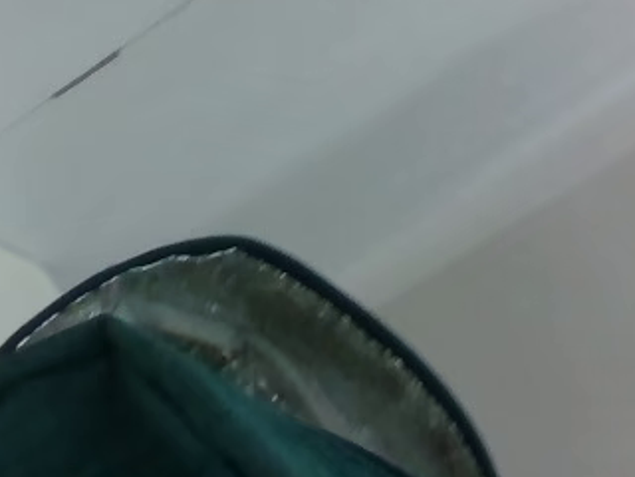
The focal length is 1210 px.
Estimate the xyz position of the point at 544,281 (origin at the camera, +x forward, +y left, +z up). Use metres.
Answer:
(1.488, -0.268, -0.052)

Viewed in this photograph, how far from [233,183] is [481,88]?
0.752 ft

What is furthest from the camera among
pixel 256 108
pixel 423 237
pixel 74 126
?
pixel 423 237

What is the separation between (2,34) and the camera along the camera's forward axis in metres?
0.554

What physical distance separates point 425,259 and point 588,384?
9.76 inches

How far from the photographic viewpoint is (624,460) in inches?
57.58

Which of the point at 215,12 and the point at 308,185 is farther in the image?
the point at 308,185

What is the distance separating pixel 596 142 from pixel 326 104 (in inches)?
23.32

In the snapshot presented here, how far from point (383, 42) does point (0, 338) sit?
0.315 m

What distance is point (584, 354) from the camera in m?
1.477

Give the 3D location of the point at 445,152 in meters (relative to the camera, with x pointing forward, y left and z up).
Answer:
(1.094, -0.112, 0.076)

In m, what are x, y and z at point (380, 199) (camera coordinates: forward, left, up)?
(1.115, -0.056, 0.035)

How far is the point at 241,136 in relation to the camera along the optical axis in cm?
81.6

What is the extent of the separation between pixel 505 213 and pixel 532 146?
0.217m

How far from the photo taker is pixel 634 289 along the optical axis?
4.865 ft

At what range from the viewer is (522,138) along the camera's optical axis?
1.183 meters

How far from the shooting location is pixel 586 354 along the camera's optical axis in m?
1.476

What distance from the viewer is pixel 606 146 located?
1.395m

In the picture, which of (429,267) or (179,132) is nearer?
(179,132)

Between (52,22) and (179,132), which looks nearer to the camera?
(52,22)

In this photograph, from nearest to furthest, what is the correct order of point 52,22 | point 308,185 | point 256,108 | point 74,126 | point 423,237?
point 52,22
point 74,126
point 256,108
point 308,185
point 423,237

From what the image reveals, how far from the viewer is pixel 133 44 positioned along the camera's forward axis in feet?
2.057

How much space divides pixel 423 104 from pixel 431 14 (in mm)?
152
